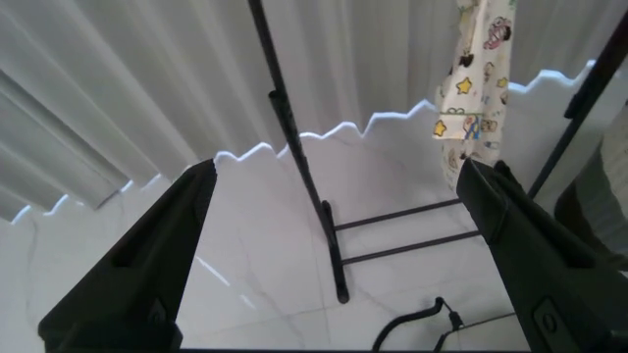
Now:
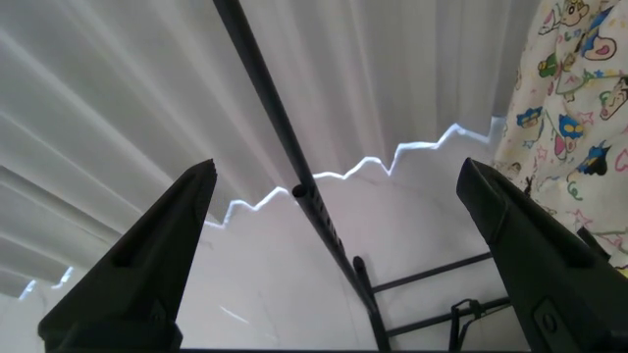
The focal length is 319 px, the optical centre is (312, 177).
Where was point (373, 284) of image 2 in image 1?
[336, 224]
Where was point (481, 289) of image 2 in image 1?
[429, 234]
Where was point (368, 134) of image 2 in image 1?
[346, 99]
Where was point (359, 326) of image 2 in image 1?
[320, 256]
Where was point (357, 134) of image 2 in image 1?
[337, 98]
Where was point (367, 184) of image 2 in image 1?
[342, 145]
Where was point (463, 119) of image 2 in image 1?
[429, 96]
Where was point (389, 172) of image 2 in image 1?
[362, 135]
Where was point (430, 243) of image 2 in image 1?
[389, 195]
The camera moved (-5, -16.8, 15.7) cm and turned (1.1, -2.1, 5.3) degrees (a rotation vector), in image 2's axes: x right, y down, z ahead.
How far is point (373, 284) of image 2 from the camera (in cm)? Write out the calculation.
Same point in image 1: (336, 224)
Lens distortion: small
With the camera's turn undone = (336, 224) rotated by (-1.1, 2.1, -5.3) degrees = (352, 227)
Parallax in y = 227 − 284 = -57 px
Pixels from centre = 227 − 177 = 50 px
Depth = (focal length × move down − pixels from centre × move ahead) / parallax = (319 × (-16.8) − 50 × 15.7) / (-57) = (-5359.2 − 785) / (-57) = -6144.2 / (-57) = 107.8 cm
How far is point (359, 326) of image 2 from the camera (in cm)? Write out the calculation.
Same point in image 1: (320, 256)
Lens distortion: small
With the camera's turn undone = (320, 256) rotated by (-1.1, 2.1, -5.3) degrees = (339, 261)
Parallax in y = 261 − 326 = -65 px
Pixels from centre = 261 − 177 = 84 px
Depth = (focal length × move down − pixels from centre × move ahead) / parallax = (319 × (-16.8) − 84 × 15.7) / (-65) = (-5359.2 − 1318.8) / (-65) = -6678 / (-65) = 102.7 cm
